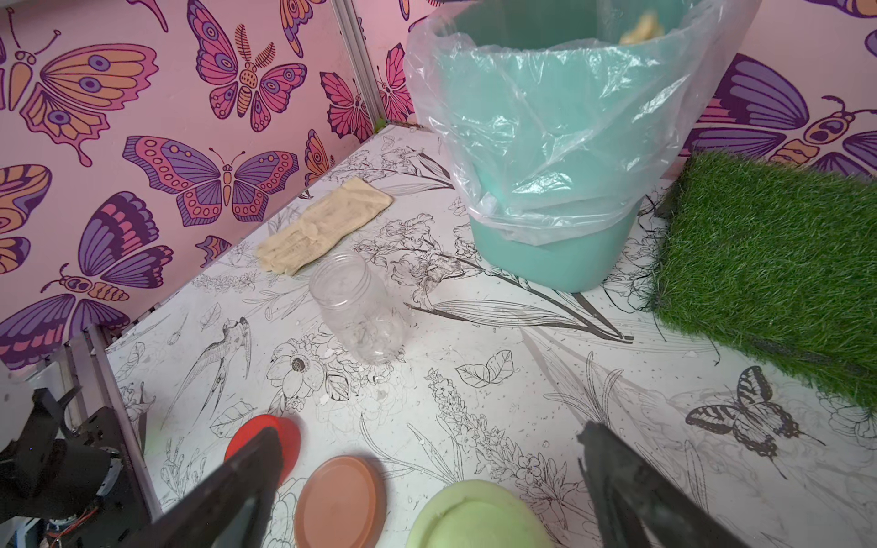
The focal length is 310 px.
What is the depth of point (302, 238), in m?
0.559
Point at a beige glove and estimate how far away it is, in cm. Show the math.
Location: (354, 202)
Endpoints: (263, 269), (373, 188)
Apparent size = sqrt((373 - 263)**2 + (269 - 188)**2) = 137 px
Real size ~ 24.4 cm
Depth = focal length * real size / apparent size = 310 * 24.4 / 137 = 55.2 cm
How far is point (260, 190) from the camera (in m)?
0.687
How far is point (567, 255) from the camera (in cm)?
32.7
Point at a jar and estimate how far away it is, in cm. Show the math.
Location: (363, 318)
Endpoints: (328, 327), (386, 291)
Apparent size = sqrt((386 - 328)**2 + (327 - 291)**2) = 68 px
Real size ~ 6.7 cm
Depth = focal length * real size / apparent size = 310 * 6.7 / 68 = 30.5 cm
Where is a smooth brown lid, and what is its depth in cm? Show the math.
Location: (342, 501)
Endpoints: (298, 501), (385, 501)
Apparent size = 385 - 298 = 87 px
Real size ~ 8.4 cm
Depth = focal length * real size / apparent size = 310 * 8.4 / 87 = 29.9 cm
